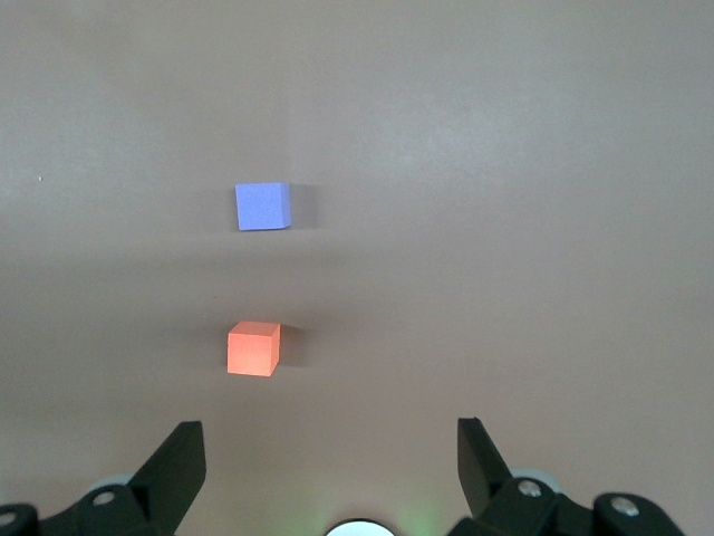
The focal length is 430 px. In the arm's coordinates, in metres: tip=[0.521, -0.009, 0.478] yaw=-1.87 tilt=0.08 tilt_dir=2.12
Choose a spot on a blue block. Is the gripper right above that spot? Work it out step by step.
Blue block: pixel (263, 203)
Spot straight below the gripper: (365, 254)
Error right in the image ~ -0.131 m
Error up in the image ~ 0.076 m
Image right, in the arm's axes = (cos(yaw), sin(yaw)) = (cos(-1.87), sin(-1.87)) = (-0.295, -0.956)
Image up, in the arm's axes = (-sin(yaw), cos(yaw)) = (0.956, -0.295)
Move = error right * image right + error up * image up = -0.131 * (-0.295, -0.956) + 0.076 * (0.956, -0.295) = (0.111, 0.103) m
New position = tip + move = (0.521, -0.009) + (0.111, 0.103) = (0.632, 0.094) m
Distance to move = sqrt(0.111**2 + 0.103**2) = 0.151 m
Lined up (within 0.02 m)? 0.151 >= 0.02, so no
